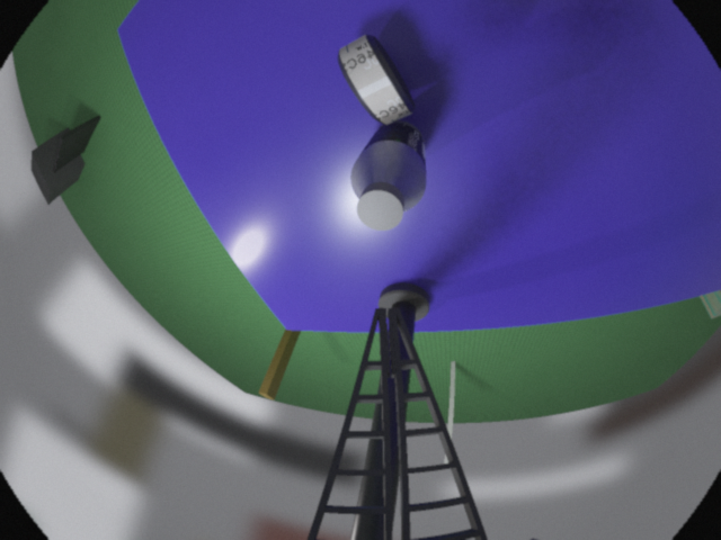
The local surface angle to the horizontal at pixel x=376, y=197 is 1°.
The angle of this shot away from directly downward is 46°.
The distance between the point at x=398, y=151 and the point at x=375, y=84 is 5.6 cm.
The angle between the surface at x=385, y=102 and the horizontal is 31°.
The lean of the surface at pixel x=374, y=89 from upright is 79°.
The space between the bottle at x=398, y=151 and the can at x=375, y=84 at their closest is 0.5 cm.
